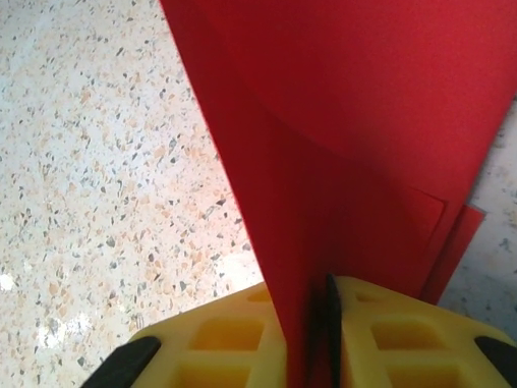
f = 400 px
How far is the red paper @ x=358, y=37 from where the fingertips are in centimetres? 6.8 centimeters
